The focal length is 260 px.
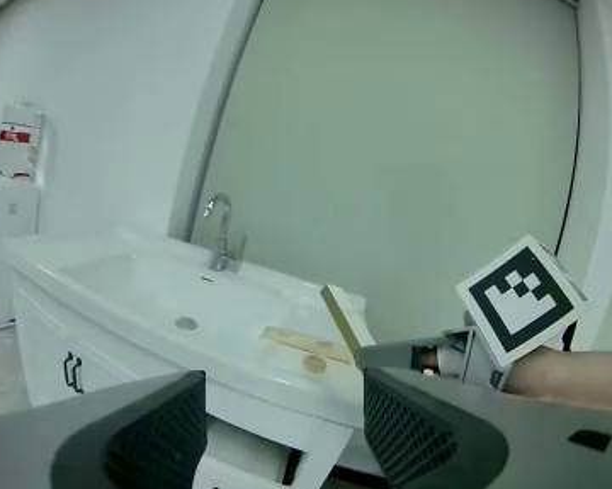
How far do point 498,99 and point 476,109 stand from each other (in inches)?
4.70

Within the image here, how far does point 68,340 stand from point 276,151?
89.9cm

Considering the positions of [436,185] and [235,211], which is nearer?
[436,185]

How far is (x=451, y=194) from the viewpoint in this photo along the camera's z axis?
87.4 centimetres

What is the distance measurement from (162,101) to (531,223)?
1528 millimetres

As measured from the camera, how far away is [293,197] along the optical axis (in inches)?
38.02

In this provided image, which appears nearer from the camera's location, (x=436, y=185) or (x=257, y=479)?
(x=257, y=479)

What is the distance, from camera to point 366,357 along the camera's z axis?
0.221 m

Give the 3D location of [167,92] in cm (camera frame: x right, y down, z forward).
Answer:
(-53.9, -60.2, 84.6)

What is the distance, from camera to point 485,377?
0.444ft

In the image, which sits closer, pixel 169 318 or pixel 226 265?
pixel 169 318

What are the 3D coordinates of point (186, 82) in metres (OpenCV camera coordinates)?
(-0.452, -0.624, 0.829)

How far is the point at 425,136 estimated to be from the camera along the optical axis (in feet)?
2.847

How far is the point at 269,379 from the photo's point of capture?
366 mm

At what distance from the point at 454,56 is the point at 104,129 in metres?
1.518

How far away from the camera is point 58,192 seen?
1.009 m

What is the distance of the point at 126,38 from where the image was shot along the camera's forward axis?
859 millimetres

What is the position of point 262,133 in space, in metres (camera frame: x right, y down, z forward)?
(-0.169, -0.442, 0.960)

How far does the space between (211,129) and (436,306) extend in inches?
44.52

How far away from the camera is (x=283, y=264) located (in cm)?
99.4

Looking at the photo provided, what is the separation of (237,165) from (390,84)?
2.225 feet

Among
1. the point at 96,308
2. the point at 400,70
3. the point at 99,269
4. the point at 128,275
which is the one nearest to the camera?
the point at 96,308

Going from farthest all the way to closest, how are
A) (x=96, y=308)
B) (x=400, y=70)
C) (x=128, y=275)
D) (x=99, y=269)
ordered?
(x=400, y=70)
(x=128, y=275)
(x=99, y=269)
(x=96, y=308)
